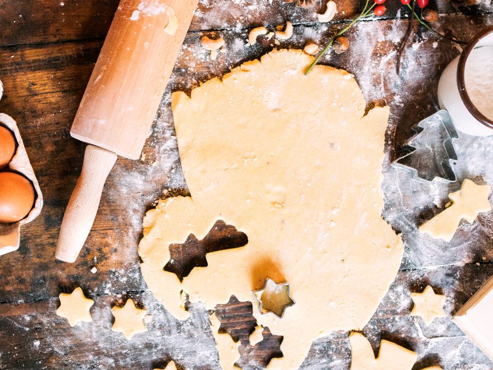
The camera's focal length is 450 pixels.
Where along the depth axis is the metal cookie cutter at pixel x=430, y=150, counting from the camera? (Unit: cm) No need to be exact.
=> The camera is 38 cm from the metal cookie cutter at pixel x=430, y=150.
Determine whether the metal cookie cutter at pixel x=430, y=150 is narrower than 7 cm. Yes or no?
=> Yes.
